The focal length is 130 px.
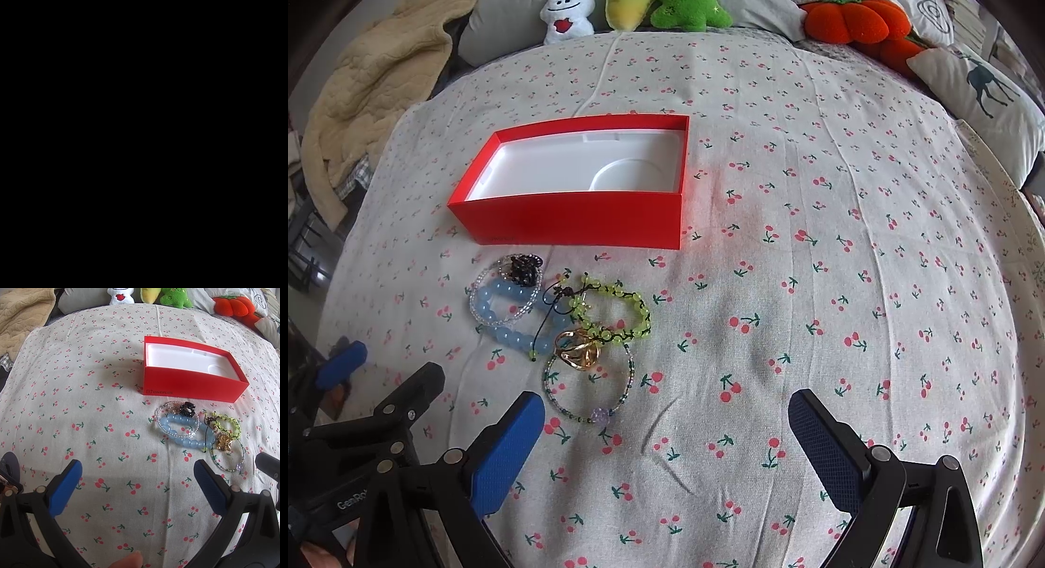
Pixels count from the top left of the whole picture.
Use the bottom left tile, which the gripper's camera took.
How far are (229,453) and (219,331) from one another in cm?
41.8

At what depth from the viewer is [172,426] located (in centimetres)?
17.9

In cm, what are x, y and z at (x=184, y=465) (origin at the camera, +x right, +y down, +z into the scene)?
(5.5, 4.6, 15.2)

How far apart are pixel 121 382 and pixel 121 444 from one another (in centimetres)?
10.3

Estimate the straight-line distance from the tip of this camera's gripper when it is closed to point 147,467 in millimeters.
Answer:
28

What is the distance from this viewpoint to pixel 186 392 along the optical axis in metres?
0.19

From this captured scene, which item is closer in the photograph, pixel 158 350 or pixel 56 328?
pixel 158 350

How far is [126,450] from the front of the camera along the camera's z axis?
0.16 meters

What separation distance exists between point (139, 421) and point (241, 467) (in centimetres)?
16.9

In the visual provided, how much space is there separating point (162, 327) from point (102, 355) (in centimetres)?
20.9

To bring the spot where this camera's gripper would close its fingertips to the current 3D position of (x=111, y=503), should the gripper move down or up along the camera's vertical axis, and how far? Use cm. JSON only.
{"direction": "down", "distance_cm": 5.5}

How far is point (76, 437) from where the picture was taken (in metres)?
0.17

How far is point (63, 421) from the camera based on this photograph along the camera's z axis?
0.18 meters

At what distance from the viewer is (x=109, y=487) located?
0.14 m

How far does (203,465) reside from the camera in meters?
0.09

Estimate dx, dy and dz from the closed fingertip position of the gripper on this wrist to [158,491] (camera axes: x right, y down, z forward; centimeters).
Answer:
(2.4, 4.1, 0.5)

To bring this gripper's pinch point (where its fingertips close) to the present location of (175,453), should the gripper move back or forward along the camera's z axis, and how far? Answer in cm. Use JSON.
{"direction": "forward", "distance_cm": 2.9}

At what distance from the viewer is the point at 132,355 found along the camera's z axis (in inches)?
9.51

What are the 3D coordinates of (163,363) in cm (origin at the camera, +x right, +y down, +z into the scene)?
(3.8, -10.0, 18.6)

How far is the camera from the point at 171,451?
6.37 inches

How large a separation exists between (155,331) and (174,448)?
0.32m

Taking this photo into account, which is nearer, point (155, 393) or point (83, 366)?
point (155, 393)

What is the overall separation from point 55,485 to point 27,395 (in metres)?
0.26

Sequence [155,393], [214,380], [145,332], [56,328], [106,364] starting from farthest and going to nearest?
[56,328] > [145,332] > [106,364] > [155,393] > [214,380]

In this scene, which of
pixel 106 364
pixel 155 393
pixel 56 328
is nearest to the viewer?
pixel 155 393

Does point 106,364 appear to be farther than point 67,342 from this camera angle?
No

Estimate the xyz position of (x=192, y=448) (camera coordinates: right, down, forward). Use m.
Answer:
(0.068, 0.028, 0.164)
